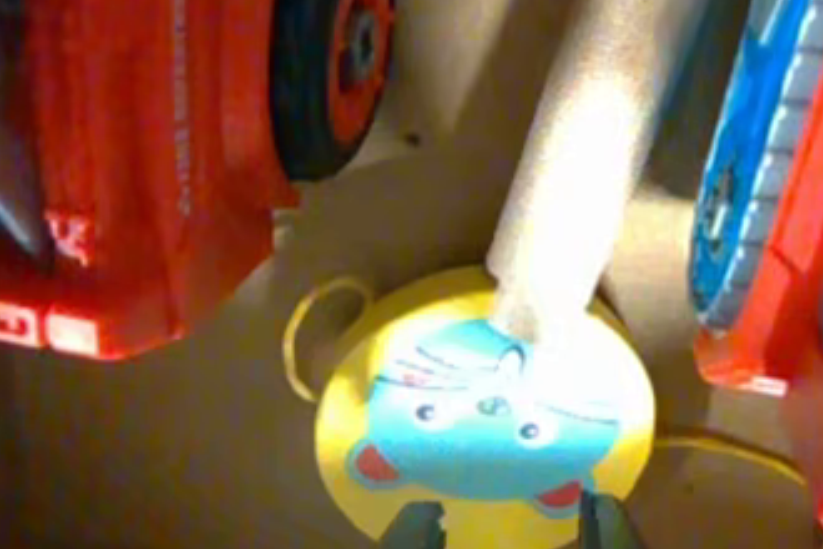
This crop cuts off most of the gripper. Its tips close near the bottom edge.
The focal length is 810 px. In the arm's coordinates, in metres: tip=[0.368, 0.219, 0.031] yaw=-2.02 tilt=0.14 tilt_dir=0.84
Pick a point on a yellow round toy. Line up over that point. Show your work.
Yellow round toy: pixel (470, 422)
Spot straight below the gripper: (508, 429)
Gap right in the picture ≈ -0.005 m
Gap up in the picture ≈ 0.001 m
Picture right, in the arm's axes = (cos(yaw), sin(yaw)) = (cos(-2.02), sin(-2.02)) = (-0.434, -0.901)
Picture up, in the arm's axes = (-sin(yaw), cos(yaw)) = (0.901, -0.434)
Move = gap right * picture right + gap up * picture up = -0.005 * (-0.434, -0.901) + 0.001 * (0.901, -0.434) = (0.003, 0.004) m
Target = tip + move = (0.368, 0.219) + (0.003, 0.004) = (0.371, 0.223) m
Length of the move = sqrt(0.003^2 + 0.004^2) = 0.005 m
Lined up before moving (within 0.02 m)? 0.005 < 0.02, so yes
